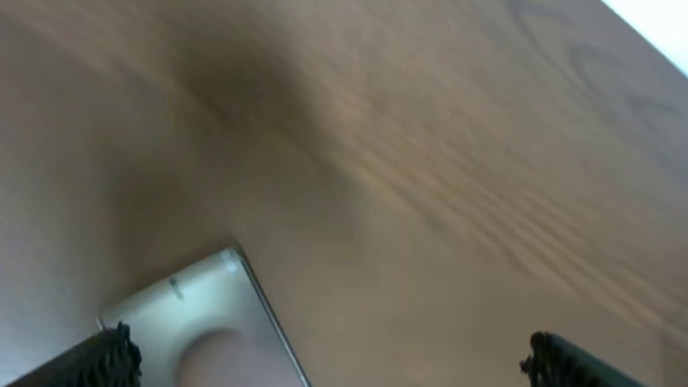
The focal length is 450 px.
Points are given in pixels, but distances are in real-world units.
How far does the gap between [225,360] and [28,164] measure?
0.465 ft

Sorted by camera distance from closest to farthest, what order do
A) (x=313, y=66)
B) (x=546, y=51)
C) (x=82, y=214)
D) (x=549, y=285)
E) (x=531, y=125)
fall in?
(x=82, y=214)
(x=313, y=66)
(x=549, y=285)
(x=531, y=125)
(x=546, y=51)

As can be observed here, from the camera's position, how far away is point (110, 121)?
0.779 feet

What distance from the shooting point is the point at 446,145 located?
0.35 metres

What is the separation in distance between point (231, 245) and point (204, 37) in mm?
128

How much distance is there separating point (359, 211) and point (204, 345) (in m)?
0.13

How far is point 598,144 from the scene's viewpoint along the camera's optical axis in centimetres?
45.7

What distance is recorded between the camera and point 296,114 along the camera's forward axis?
29.3 cm

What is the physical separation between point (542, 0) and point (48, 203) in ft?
1.52

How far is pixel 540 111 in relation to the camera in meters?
0.42

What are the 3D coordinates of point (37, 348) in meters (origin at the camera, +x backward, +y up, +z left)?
(-0.205, -0.072, 0.144)

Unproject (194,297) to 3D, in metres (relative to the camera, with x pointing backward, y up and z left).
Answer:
(-0.241, -0.057, 0.081)

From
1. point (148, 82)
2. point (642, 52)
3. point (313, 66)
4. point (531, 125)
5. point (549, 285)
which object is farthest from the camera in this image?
point (642, 52)

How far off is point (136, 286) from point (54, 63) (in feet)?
0.41

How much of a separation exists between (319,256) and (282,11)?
166 mm

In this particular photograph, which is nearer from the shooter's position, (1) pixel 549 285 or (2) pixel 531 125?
(1) pixel 549 285

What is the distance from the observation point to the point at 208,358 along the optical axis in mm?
240

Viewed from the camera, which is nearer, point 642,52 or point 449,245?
point 449,245

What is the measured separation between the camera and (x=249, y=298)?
0.841ft

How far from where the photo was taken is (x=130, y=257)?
230mm

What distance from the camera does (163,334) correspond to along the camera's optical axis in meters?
0.23

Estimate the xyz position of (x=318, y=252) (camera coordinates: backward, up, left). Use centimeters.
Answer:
(-28.3, -3.7, 1.6)
